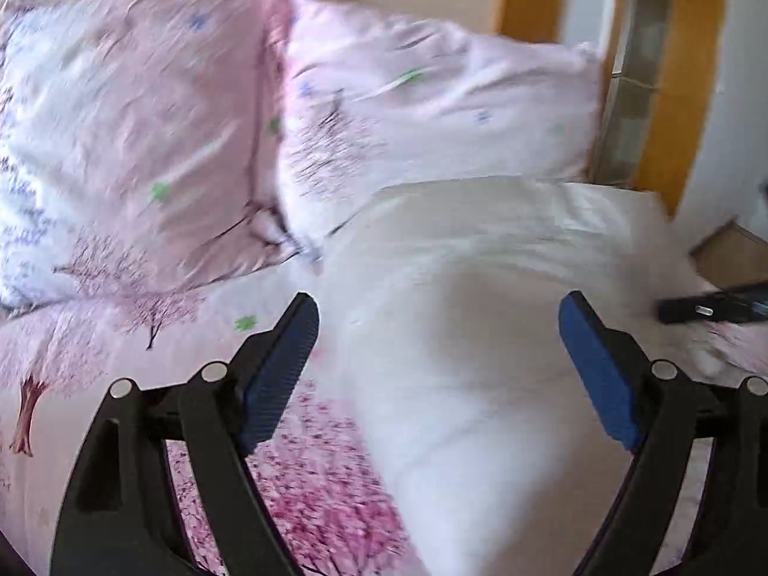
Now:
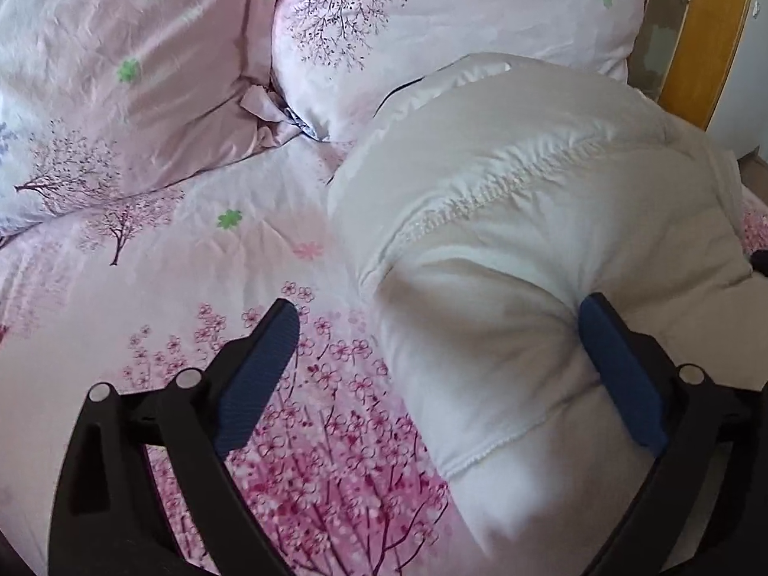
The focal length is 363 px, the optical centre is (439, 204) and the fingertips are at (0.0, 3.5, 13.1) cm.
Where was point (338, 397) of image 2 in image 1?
[335, 455]
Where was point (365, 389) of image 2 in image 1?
[354, 451]
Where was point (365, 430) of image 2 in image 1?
[355, 478]
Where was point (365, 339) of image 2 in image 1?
[354, 417]
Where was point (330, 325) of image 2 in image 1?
[329, 407]
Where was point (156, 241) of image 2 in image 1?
[186, 334]
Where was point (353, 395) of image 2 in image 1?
[346, 455]
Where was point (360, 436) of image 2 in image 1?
[351, 482]
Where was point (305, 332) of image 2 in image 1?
[310, 411]
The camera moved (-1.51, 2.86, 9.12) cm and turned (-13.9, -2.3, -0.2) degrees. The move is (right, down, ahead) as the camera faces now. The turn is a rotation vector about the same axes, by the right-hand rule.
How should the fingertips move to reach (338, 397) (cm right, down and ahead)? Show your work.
Match in image 1: (335, 455)
Lens distortion: too large to triangulate
Depth by eye ≈ 17.2 cm
Right of the camera ≈ -5.5 cm
Down from the camera ≈ 10.5 cm
From the fingertips = (right, down, depth) - fingertips = (-5.5, 10.5, 17.2) - (0.0, 3.5, 13.1) = (-5.5, 7.0, 4.1) cm
If I closed now, would that point be between the fingertips? no
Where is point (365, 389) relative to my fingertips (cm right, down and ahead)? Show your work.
Match in image 1: (354, 451)
Lens distortion: too large to triangulate
Depth by eye ≈ 17.8 cm
Right of the camera ≈ -4.1 cm
Down from the camera ≈ 10.2 cm
From the fingertips = (right, down, depth) - fingertips = (-4.1, 10.2, 17.8) - (0.0, 3.5, 13.1) = (-4.1, 6.7, 4.7) cm
If I closed now, would that point be between the fingertips? no
